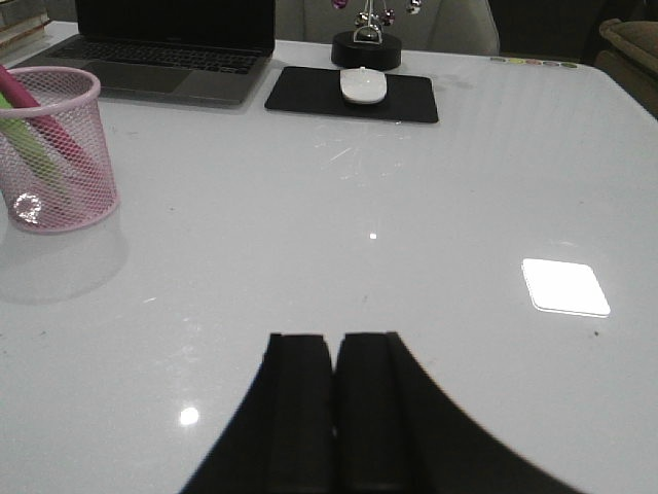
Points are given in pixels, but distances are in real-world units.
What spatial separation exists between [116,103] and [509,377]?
514 mm

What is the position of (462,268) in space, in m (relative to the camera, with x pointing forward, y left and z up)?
(0.378, -0.101, -0.025)

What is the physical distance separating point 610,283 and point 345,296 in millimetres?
196

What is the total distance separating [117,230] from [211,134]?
0.600ft

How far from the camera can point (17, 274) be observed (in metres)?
0.348

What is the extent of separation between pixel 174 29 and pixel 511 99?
0.495 meters

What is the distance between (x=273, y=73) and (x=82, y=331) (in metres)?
0.494

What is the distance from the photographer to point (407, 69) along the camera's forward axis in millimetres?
758

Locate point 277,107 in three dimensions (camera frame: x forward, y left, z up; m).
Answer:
(0.605, 0.058, 0.152)

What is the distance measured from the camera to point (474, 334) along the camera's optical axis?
324 mm

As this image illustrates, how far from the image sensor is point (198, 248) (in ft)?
1.249

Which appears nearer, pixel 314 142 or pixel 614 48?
pixel 314 142

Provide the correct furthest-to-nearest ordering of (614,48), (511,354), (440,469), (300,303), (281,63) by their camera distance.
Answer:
1. (614,48)
2. (281,63)
3. (300,303)
4. (511,354)
5. (440,469)

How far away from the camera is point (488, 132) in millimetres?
584

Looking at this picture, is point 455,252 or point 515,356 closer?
point 515,356

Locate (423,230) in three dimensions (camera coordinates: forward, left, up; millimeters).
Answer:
(416, -80, 4)

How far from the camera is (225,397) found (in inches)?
10.91

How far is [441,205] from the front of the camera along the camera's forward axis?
1.473 ft

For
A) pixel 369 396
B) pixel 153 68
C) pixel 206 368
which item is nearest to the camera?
pixel 369 396

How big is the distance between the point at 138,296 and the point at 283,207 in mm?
145

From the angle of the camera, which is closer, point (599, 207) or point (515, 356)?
point (515, 356)

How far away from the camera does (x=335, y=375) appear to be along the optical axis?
101 millimetres

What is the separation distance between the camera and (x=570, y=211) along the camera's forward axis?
1.478 ft
